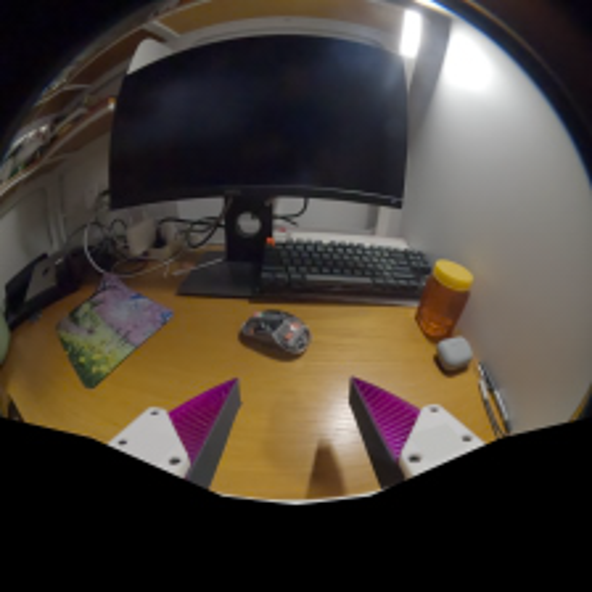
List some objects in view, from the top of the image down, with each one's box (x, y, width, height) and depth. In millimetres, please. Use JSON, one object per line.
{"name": "black keyboard", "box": [259, 240, 172, 64], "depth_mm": 405}
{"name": "orange bottle with yellow lid", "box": [415, 259, 58, 82], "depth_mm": 301}
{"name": "computer mouse", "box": [240, 309, 72, 48], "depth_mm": 308}

